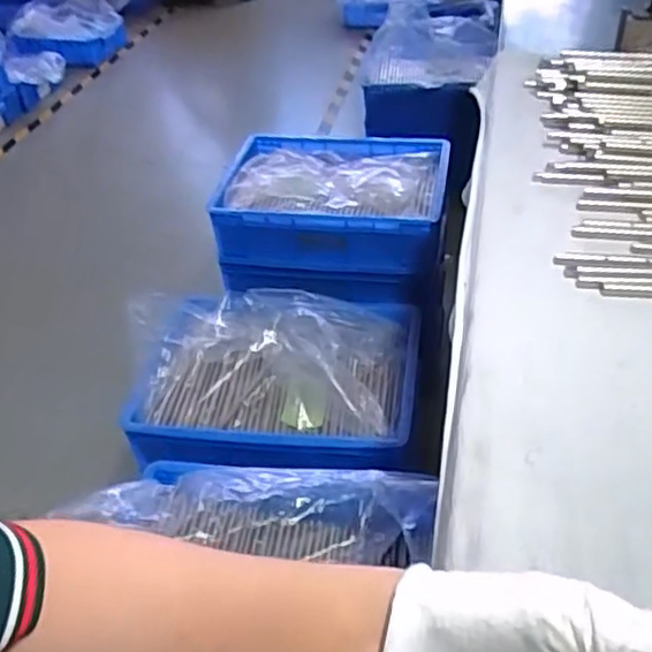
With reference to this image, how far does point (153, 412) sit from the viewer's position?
1.042 m

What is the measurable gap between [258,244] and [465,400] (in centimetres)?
92.3

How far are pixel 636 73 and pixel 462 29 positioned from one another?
1.318m

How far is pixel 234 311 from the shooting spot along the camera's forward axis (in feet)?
3.718

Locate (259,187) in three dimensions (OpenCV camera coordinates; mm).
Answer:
(-120, -254, 1320)

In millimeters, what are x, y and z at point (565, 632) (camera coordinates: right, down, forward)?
(77, 99, 225)

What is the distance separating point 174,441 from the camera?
3.289 feet

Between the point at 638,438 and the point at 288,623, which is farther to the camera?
the point at 638,438

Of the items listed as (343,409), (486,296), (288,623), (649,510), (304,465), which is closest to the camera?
(288,623)

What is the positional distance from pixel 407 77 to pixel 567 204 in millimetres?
1506

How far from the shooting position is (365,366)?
3.463 ft

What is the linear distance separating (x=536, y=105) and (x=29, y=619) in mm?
608

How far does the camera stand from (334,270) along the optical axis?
1.271 metres

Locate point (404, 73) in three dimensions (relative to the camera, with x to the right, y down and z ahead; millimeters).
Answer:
(216, -689, 1944)

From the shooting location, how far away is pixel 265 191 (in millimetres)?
1314

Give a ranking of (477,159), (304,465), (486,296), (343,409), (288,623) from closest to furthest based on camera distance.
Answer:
(288,623), (486,296), (477,159), (304,465), (343,409)

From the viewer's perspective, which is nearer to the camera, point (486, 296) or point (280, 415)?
point (486, 296)

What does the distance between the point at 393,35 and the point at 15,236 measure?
128.2cm

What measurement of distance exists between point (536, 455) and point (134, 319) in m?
0.776

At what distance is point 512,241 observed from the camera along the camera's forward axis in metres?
0.516

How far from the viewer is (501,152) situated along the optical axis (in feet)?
2.113

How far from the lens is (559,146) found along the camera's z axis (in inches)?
24.09

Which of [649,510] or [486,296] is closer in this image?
[649,510]
